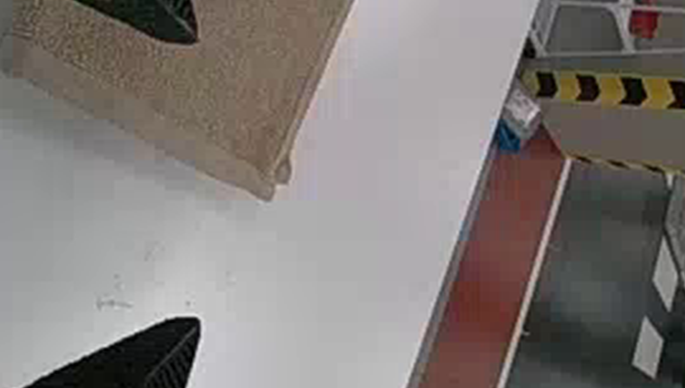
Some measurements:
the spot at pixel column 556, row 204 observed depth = 308.3 cm
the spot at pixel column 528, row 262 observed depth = 291.1 cm
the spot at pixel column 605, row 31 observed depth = 220.8 cm
